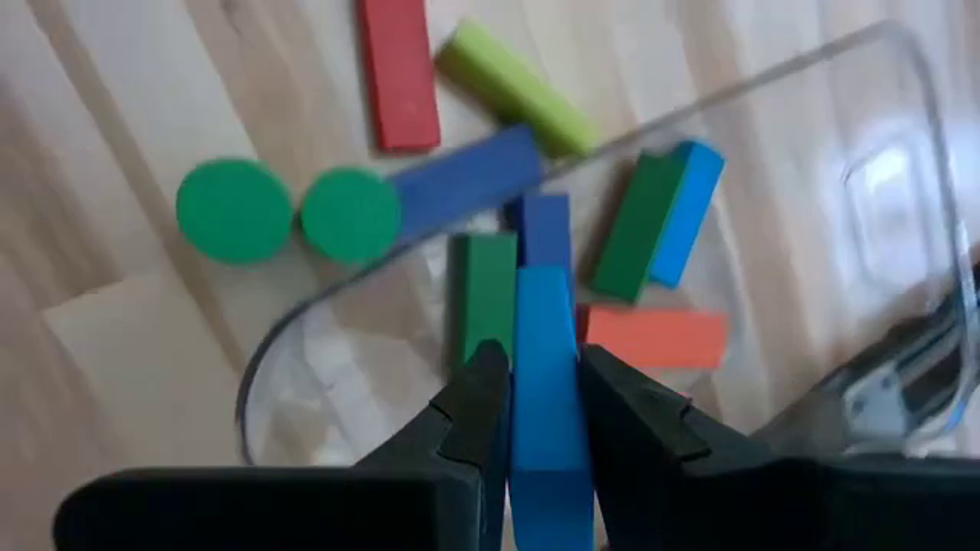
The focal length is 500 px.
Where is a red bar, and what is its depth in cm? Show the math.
Location: (397, 69)
Opposite edges: (365, 79), (433, 71)
Apparent span = √((433 − 365)² + (79 − 71)²) = 68 px
True span ≈ 2.7 cm
Depth = focal length × true span / apparent span = 500 × 2.7 / 68 = 19.9 cm
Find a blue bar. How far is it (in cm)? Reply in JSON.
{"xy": [545, 331], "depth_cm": 11.8}
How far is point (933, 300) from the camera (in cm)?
37.8
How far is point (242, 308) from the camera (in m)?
0.19
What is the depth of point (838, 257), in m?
0.33
